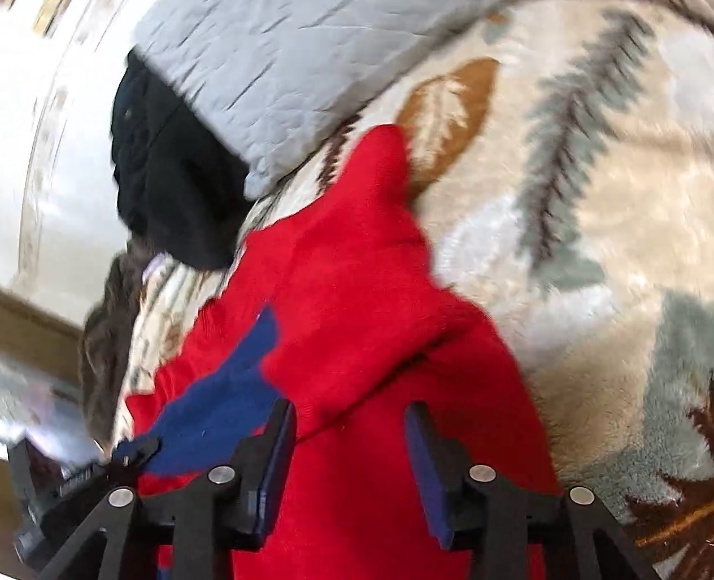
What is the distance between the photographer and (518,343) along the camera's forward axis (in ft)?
0.400

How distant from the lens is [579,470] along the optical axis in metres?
0.082

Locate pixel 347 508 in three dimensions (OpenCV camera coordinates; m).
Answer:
(-0.003, 0.092, 0.127)

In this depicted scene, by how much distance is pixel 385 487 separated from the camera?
4.99 inches

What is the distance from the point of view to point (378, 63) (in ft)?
0.999

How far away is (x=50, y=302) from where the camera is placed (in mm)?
965

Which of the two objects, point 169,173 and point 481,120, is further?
point 169,173

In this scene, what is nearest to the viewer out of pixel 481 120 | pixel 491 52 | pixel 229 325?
pixel 481 120

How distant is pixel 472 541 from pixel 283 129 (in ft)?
1.274

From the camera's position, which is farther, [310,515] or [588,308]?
[310,515]

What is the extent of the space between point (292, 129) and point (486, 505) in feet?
1.243

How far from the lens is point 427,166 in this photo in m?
0.225

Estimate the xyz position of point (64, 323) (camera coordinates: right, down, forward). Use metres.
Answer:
(-1.129, 0.102, 0.991)

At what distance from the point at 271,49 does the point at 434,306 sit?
0.338 meters

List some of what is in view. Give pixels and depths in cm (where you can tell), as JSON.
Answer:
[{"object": "blanket", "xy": [648, 213]}, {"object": "blue sleeve", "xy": [224, 389]}, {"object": "sweater", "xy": [366, 338], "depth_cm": 15.8}]

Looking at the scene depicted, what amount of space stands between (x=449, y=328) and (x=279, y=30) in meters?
0.359

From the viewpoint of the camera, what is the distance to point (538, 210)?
145 millimetres

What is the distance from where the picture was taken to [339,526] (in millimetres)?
123
